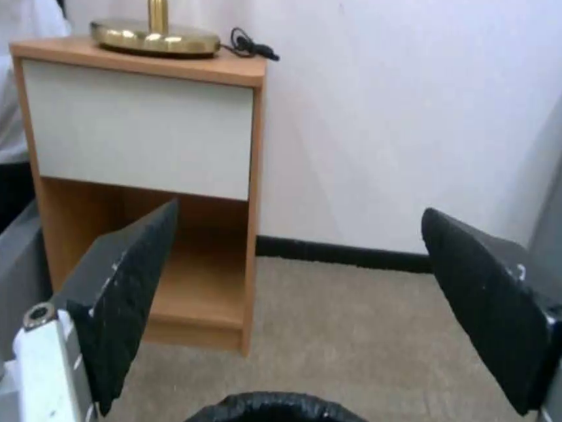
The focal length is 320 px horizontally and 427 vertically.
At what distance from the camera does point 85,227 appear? around 0.677 m
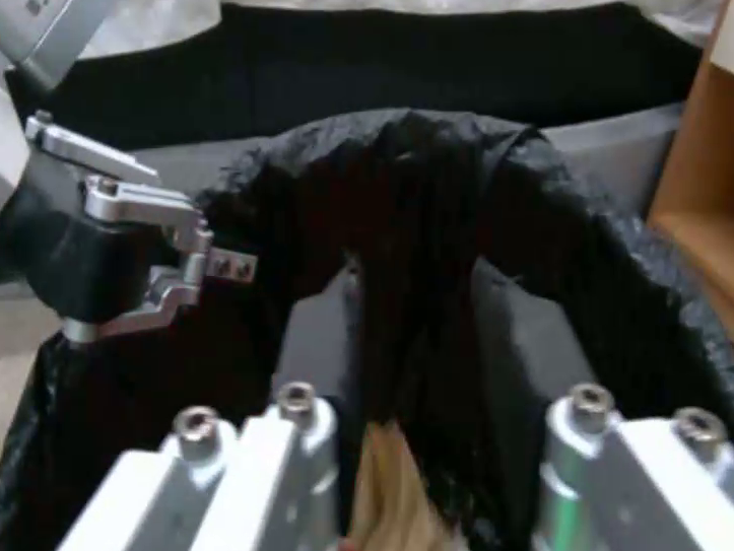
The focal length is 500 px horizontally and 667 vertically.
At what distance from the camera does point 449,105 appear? around 0.715 m
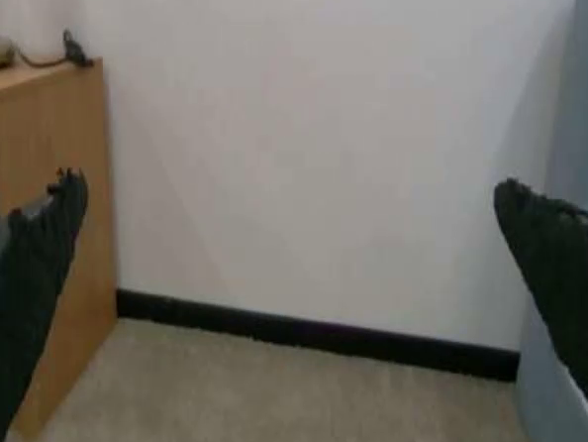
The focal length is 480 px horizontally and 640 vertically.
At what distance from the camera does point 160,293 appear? around 1.042 m
